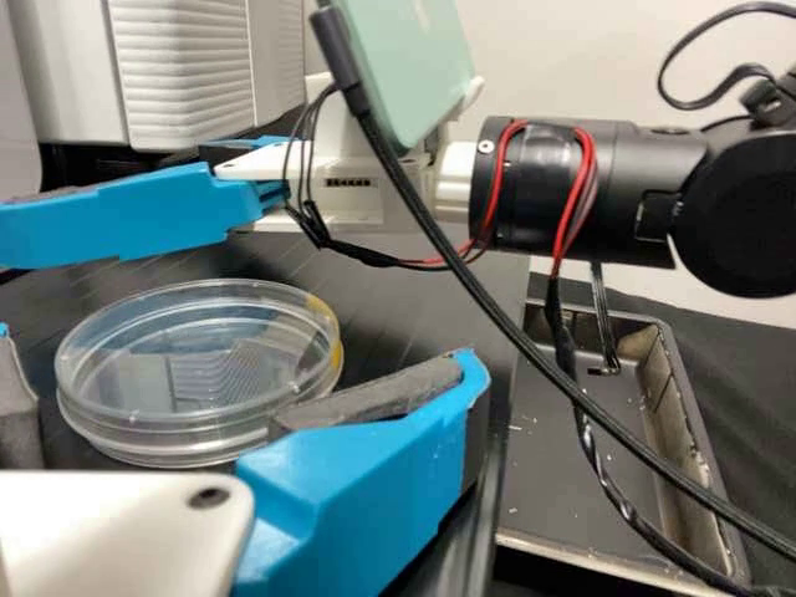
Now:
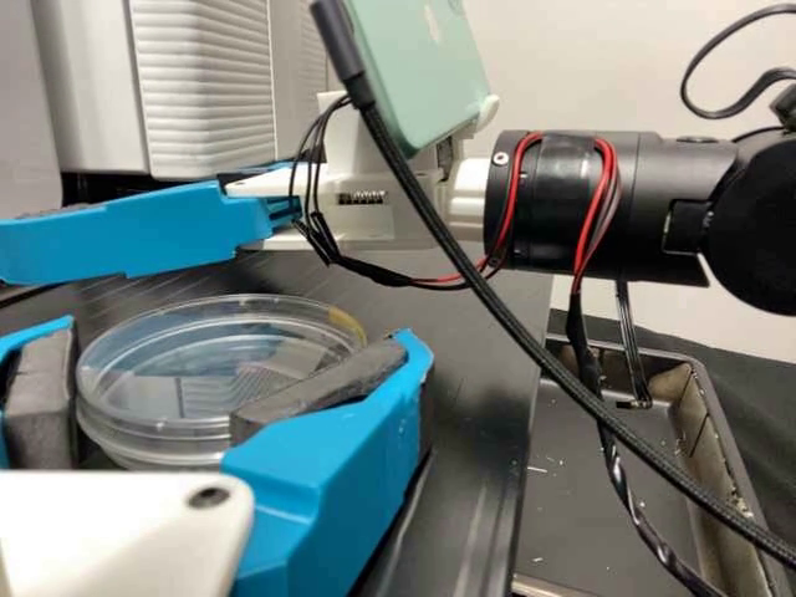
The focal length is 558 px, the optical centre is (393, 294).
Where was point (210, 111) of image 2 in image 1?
[189, 80]
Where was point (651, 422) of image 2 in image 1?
[619, 383]
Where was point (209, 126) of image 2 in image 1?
[188, 95]
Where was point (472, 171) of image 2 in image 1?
[457, 155]
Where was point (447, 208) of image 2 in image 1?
[433, 193]
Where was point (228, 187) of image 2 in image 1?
[217, 169]
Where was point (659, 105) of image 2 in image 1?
[635, 70]
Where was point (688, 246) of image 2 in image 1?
[658, 234]
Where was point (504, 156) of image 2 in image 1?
[489, 144]
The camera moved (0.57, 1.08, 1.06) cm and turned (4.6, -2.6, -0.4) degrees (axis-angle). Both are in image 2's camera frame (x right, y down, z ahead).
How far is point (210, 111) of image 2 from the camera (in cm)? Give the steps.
In image 1: (189, 80)
Lens distortion: small
Corrected for the turn = (189, 80) rotated by (-4.6, 2.6, 0.4) degrees = (224, 131)
Parallax in y = 131 − 111 = 20 px
Pixels from centre = 131 − 294 = -163 px
Depth = (focal length × move down − pixels from centre × move ahead) / parallax = (558 × 1.08 − (-163) × 1.06) / 20 = (602.64 − (-172.78)) / 20 = 775.42 / 20 = 38.8 cm
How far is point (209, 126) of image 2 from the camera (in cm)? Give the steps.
In image 1: (188, 95)
Lens distortion: small
Corrected for the turn = (188, 95) rotated by (-4.6, 2.6, 0.4) degrees = (222, 146)
Parallax in y = 146 − 126 = 20 px
Pixels from centre = 146 − 294 = -148 px
Depth = (focal length × move down − pixels from centre × move ahead) / parallax = (558 × 1.08 − (-148) × 1.06) / 20 = (602.64 − (-156.88)) / 20 = 759.52 / 20 = 38.0 cm
